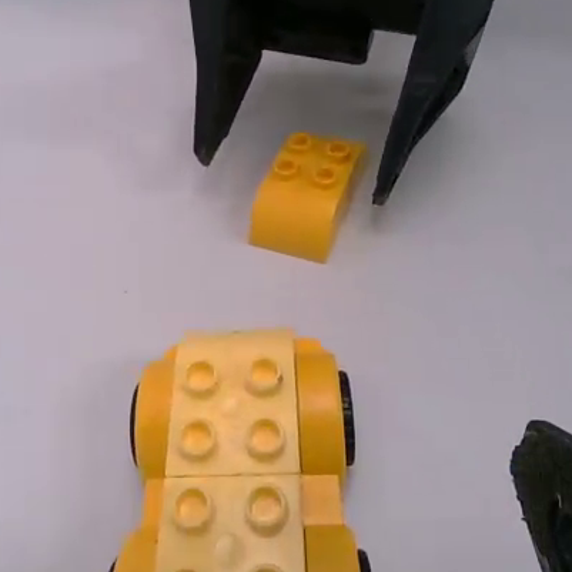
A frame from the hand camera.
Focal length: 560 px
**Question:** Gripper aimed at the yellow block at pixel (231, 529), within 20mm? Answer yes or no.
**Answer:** no

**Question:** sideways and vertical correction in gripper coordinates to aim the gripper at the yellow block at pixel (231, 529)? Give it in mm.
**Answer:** 3 left, 35 down

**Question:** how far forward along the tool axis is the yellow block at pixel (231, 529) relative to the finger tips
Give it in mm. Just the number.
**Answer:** 11

